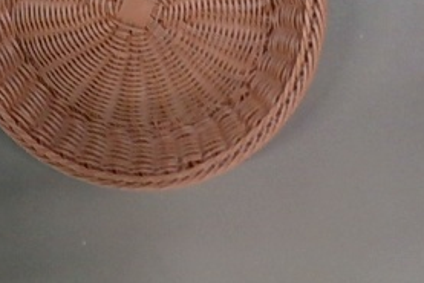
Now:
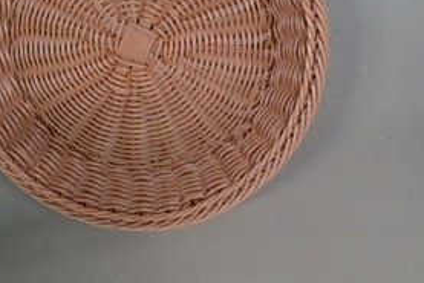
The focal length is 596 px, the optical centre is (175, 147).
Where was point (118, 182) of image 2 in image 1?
[118, 143]
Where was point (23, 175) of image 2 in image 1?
[26, 136]
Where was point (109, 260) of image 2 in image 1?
[109, 217]
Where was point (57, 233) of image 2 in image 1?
[59, 190]
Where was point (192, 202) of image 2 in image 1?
[189, 164]
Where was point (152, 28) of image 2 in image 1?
out of view
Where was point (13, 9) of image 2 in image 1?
out of view
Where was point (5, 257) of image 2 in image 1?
[9, 213]
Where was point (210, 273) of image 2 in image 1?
[206, 229]
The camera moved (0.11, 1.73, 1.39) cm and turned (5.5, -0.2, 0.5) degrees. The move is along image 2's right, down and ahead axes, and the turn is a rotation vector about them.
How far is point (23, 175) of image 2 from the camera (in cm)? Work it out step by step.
In image 1: (26, 136)
Lens distortion: small
Without the rotation = (26, 136) rotated by (-5.5, 0.2, -0.5) degrees = (28, 195)
Parallax in y = 195 - 175 = 20 px
Pixels from centre = 195 - 147 = 48 px
Depth = (focal length * move down - pixels from centre * move ahead) / parallax = (596 * 1.73 - 48 * 1.39) / 20 = (1031.08 - 66.72) / 20 = 964.36 / 20 = 48.2 cm
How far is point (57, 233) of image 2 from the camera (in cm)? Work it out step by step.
In image 1: (59, 190)
Lens distortion: small
Without the rotation = (59, 190) rotated by (-5.5, 0.2, -0.5) degrees = (60, 249)
Parallax in y = 249 - 233 = 16 px
Pixels from centre = 249 - 147 = 102 px
Depth = (focal length * move down - pixels from centre * move ahead) / parallax = (596 * 1.73 - 102 * 1.39) / 16 = (1031.08 - 141.78) / 16 = 889.3 / 16 = 55.6 cm
